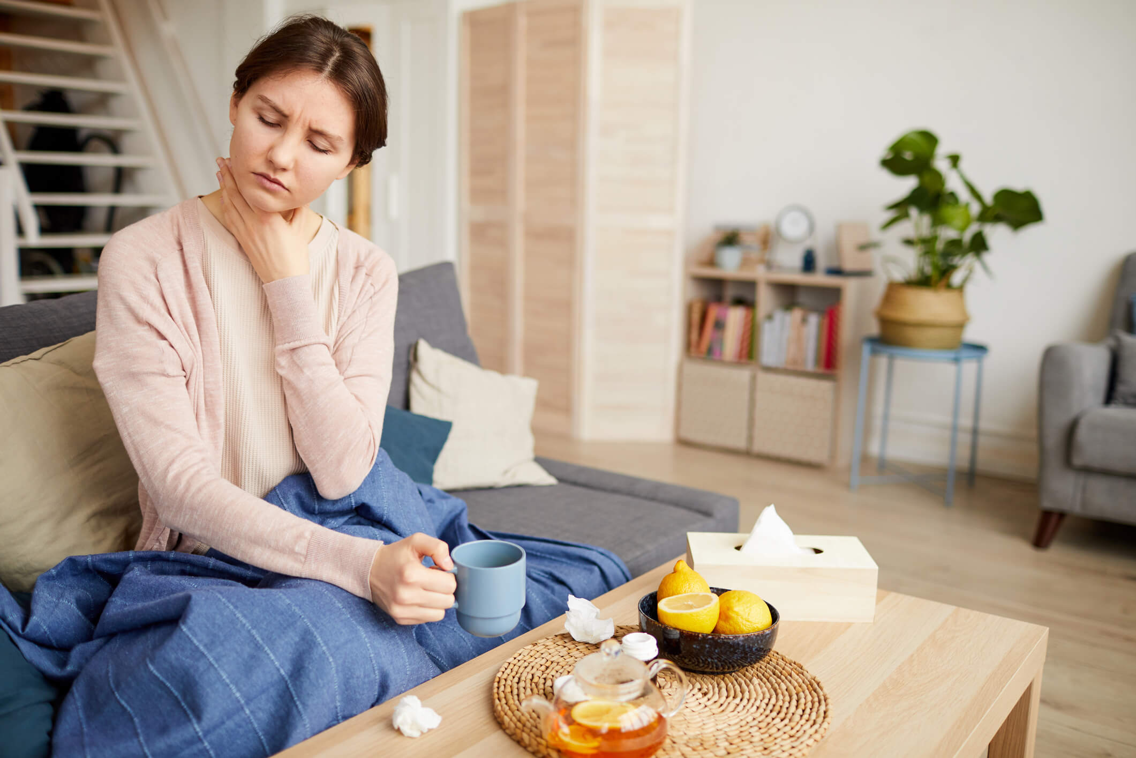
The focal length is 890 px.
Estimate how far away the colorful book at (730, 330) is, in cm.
414.5
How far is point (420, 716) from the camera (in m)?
0.975
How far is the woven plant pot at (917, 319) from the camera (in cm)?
331.2
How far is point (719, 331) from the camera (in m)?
4.203
